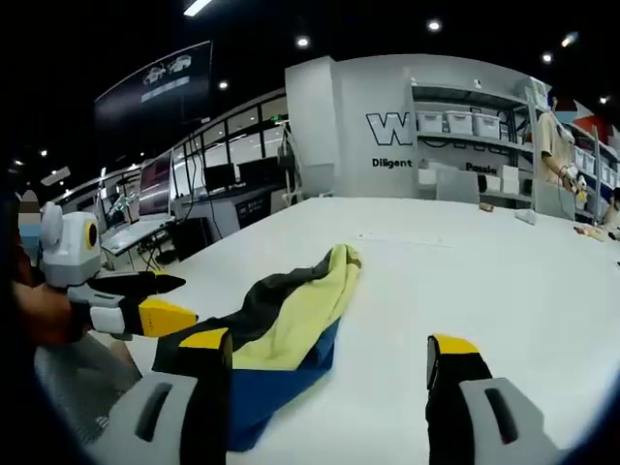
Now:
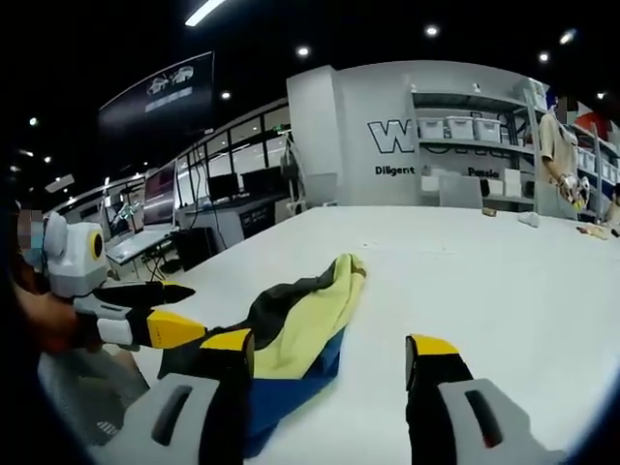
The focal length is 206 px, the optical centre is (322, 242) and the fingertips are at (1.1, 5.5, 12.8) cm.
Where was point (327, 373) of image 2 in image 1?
[322, 365]
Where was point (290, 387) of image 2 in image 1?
[284, 378]
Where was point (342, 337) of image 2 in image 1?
[337, 329]
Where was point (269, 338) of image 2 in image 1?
[264, 328]
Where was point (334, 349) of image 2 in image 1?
[329, 340]
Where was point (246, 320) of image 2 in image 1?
[240, 310]
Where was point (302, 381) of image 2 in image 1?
[297, 372]
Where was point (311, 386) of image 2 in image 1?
[305, 377]
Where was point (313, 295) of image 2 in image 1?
[308, 286]
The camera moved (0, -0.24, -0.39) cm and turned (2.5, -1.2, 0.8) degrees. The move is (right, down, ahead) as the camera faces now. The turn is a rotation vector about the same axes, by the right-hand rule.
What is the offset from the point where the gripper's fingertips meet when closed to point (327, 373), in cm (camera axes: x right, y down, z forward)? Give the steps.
Match in image 1: (322, 365)
Lens distortion: too large to triangulate
Depth: about 19.4 cm
Right of the camera: about 0.6 cm
Down from the camera: about 14.4 cm
Offset = (right, down, depth) - fingertips = (0.6, 14.4, 19.4) - (1.1, 5.5, 12.8) = (-0.5, 8.9, 6.6) cm
Between the fingers? no
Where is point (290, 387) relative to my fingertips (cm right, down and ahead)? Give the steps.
Match in image 1: (284, 378)
Lens distortion: too large to triangulate
Depth: about 16.8 cm
Right of the camera: about -3.2 cm
Down from the camera: about 14.5 cm
Offset = (right, down, depth) - fingertips = (-3.2, 14.5, 16.8) - (1.1, 5.5, 12.8) = (-4.3, 9.0, 4.0) cm
Between the fingers? no
